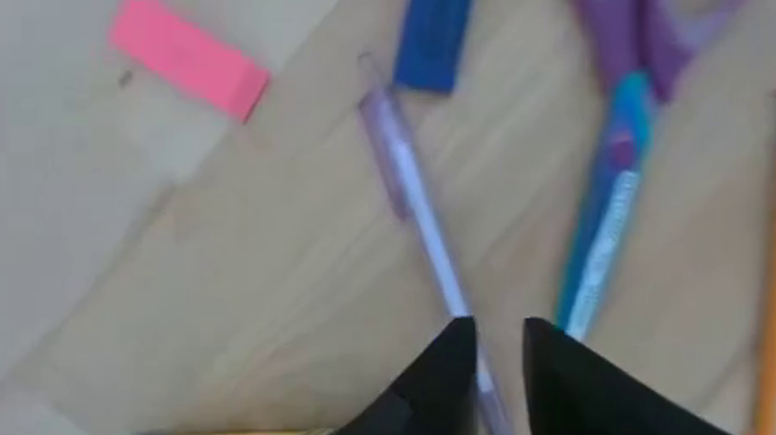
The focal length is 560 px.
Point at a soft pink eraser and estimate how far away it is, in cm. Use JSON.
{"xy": [203, 67], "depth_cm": 18.1}
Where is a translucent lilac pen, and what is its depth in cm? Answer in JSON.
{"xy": [381, 107], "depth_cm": 18.9}
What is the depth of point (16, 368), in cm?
19.6
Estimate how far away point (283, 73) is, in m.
0.187
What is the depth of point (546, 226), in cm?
19.5
